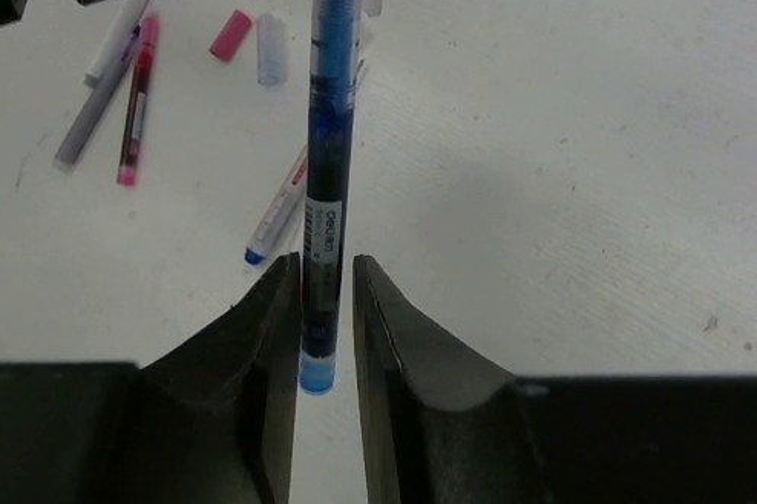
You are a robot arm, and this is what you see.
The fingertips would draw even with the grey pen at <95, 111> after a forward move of 193 millimeters.
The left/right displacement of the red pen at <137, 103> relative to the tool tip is 118 millimeters left.
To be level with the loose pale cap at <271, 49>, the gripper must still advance 199 millimeters.
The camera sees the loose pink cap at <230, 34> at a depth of 362 millimeters.
